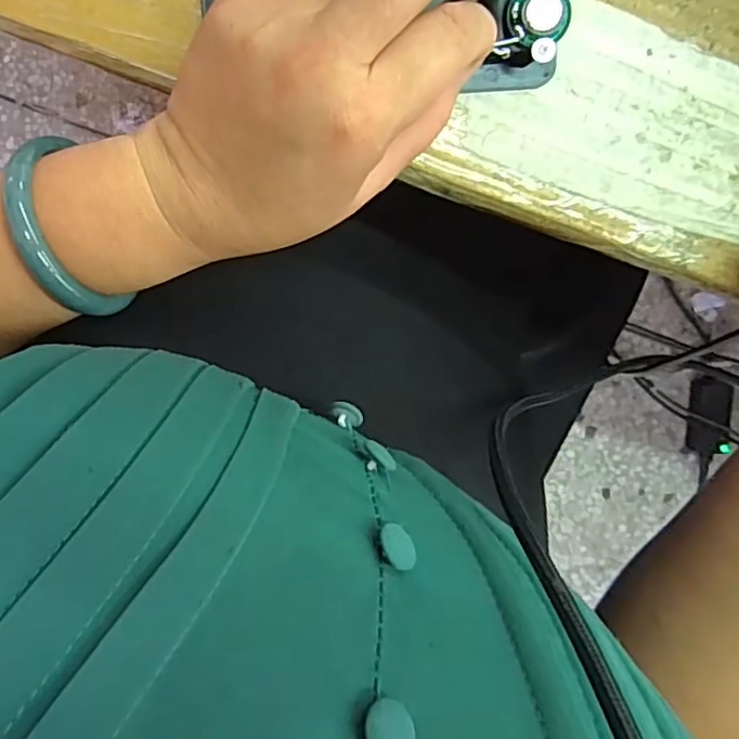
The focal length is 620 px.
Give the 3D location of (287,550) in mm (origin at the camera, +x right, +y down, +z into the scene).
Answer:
(-22, 43, 163)

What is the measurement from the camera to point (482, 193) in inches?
10.06

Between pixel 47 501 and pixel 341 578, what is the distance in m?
0.08

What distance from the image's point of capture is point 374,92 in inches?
6.61

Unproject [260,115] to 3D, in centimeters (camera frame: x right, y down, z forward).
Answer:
(-3.2, -7.6, 17.2)

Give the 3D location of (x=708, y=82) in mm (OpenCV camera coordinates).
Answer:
(131, -116, 260)

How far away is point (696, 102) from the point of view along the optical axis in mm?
261

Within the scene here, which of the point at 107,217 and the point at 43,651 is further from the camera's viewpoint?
the point at 107,217

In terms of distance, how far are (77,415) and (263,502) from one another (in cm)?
5.2

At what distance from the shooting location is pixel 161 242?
207 millimetres

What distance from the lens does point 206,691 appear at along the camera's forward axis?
0.452 ft

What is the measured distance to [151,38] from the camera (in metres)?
0.21

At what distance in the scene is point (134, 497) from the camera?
14.1 centimetres

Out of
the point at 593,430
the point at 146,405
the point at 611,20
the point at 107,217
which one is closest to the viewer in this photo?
the point at 146,405

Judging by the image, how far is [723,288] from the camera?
0.945 ft

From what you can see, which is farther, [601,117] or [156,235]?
[601,117]

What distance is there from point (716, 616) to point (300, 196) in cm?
26.5

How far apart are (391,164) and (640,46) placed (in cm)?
11.7

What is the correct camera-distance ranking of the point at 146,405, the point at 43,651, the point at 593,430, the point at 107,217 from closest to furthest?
the point at 43,651 < the point at 146,405 < the point at 107,217 < the point at 593,430

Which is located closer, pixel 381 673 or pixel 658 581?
pixel 381 673

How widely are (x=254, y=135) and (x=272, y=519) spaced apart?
0.358 ft

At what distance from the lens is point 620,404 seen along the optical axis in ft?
3.90

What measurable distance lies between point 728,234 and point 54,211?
0.26m
